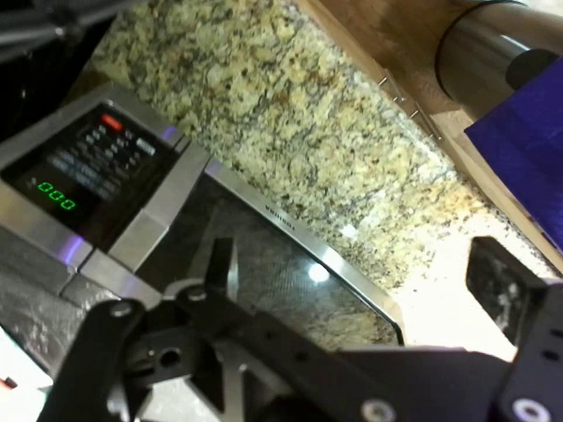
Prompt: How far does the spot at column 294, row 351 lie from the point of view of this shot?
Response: Somewhere near 8.7 centimetres.

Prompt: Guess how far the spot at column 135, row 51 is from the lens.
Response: Looks like 49.0 centimetres.

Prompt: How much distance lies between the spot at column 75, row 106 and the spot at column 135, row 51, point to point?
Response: Estimated: 11.7 centimetres.

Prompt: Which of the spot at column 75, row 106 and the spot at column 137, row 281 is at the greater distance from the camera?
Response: The spot at column 75, row 106 is the more distant one.

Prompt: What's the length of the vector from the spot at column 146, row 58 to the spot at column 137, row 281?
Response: The distance is about 29.5 centimetres.

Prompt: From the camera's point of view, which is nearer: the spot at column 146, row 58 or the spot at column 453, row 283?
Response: The spot at column 146, row 58 is nearer.

